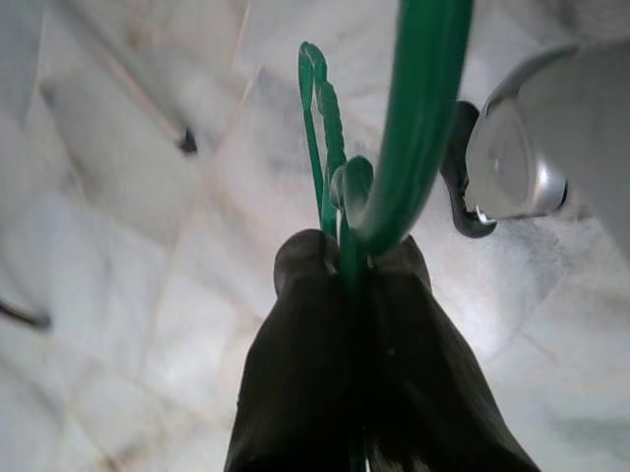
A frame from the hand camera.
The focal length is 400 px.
**Which is nearer to us in this shot, point (x=492, y=105) or point (x=156, y=226)?
(A) point (x=156, y=226) (B) point (x=492, y=105)**
(B)

**Which is nearer to us in this shot, point (x=522, y=204) or point (x=244, y=194)?
(A) point (x=244, y=194) (B) point (x=522, y=204)**
(B)

**Which is nearer to us in this shot, point (x=222, y=285) or point (x=442, y=85)?
(A) point (x=442, y=85) (B) point (x=222, y=285)**
(A)

**Depth to point (x=236, y=254), please.
(A) 0.65 m (B) 0.08 m (C) 0.15 m (D) 0.32 m**
(A)

**How far do you reckon point (x=492, y=105) is from point (x=442, y=85)?
(A) 0.24 m (B) 0.12 m (C) 0.08 m (D) 0.17 m**
(A)

